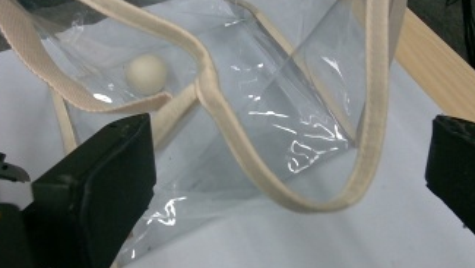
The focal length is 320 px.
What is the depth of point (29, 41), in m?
0.183
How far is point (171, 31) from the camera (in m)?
0.143
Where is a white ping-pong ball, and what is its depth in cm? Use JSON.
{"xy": [145, 69], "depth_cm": 34.3}
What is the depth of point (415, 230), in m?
0.271
